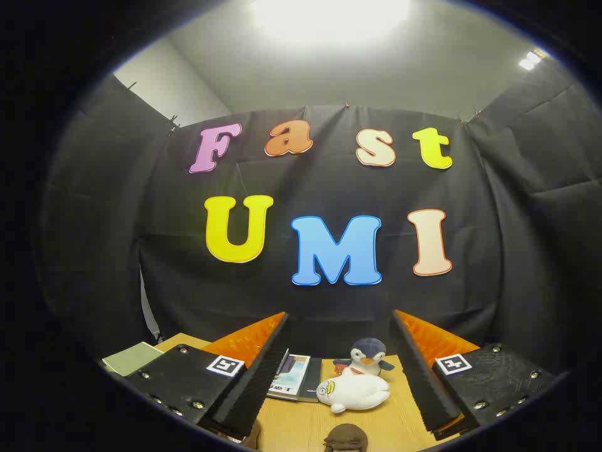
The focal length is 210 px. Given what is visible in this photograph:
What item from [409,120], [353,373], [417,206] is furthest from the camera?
[409,120]

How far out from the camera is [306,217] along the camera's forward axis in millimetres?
830

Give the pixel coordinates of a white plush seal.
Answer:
[353,393]

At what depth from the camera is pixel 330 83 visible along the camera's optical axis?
1.682m

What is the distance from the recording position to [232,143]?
101.1cm

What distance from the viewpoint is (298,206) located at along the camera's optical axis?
2.783 ft

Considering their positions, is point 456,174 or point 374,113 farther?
point 374,113

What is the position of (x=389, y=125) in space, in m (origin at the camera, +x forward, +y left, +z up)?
(0.889, -0.428, 0.618)

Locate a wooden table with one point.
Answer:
(291, 427)

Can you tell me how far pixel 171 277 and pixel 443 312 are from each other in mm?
1276

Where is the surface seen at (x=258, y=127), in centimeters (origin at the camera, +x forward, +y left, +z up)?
(101.2, 26.5, 61.7)

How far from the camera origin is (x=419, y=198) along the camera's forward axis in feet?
2.498

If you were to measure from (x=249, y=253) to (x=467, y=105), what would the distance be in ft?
8.902

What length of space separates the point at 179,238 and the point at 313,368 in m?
0.889

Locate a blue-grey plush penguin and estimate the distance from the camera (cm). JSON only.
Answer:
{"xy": [367, 356], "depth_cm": 41.6}

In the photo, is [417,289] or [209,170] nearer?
[417,289]

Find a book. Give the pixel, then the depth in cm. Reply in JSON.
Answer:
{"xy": [295, 376], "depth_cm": 45.8}

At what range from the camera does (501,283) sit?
0.522 meters

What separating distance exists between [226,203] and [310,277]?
53.8cm

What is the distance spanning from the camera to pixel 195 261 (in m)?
0.874

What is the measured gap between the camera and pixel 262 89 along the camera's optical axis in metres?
1.860
